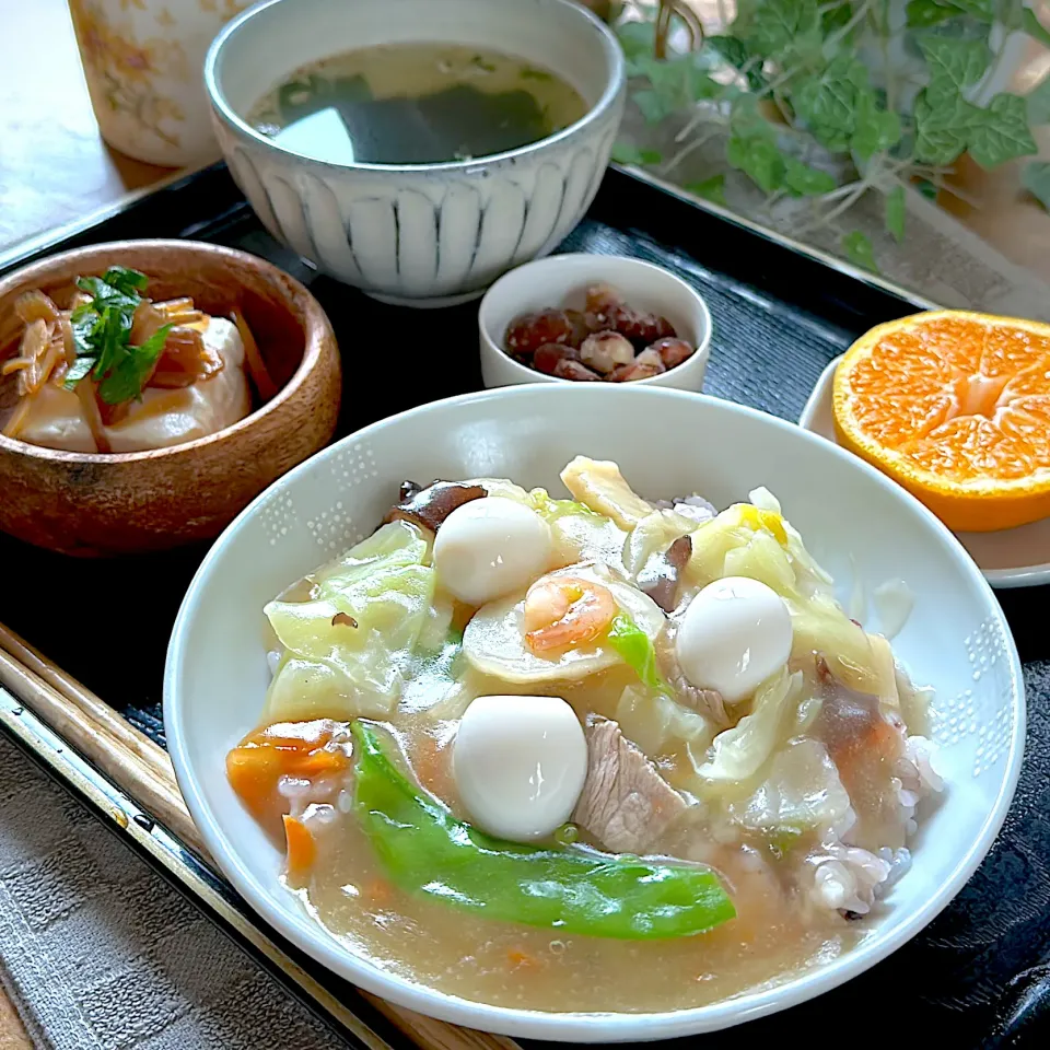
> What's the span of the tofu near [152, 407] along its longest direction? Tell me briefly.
About 6 cm, I think.
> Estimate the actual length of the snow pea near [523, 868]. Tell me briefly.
Around 9 cm, longest side.
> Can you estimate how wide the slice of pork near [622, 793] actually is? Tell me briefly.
Roughly 2 cm.
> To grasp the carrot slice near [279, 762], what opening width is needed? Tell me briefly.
Roughly 3 cm.
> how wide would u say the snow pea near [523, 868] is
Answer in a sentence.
It measures about 2 cm.
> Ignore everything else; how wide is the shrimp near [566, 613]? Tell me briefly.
2 cm wide.
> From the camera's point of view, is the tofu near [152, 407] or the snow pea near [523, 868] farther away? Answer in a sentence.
The tofu lies farther out.
